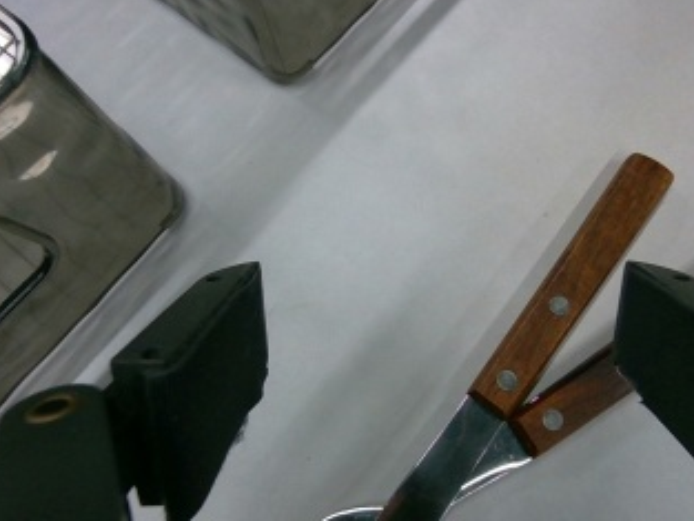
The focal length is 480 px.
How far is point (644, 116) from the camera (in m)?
0.17
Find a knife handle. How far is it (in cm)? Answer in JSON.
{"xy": [637, 189], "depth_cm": 15.5}
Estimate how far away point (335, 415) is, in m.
0.15
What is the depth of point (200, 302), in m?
0.08
